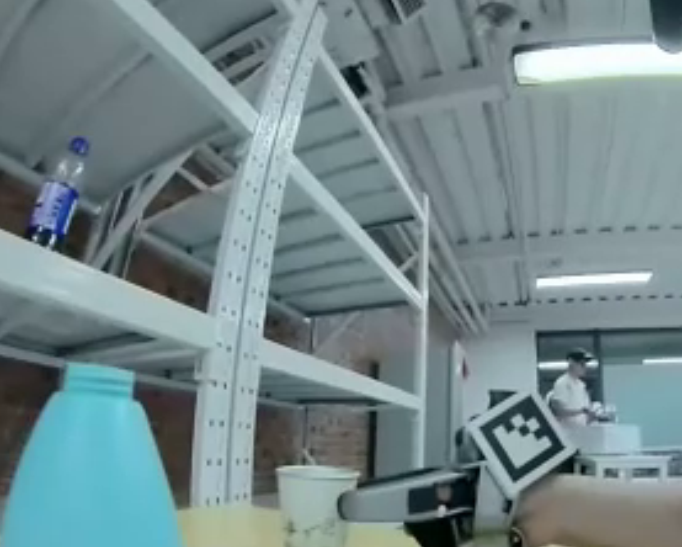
container visible = yep
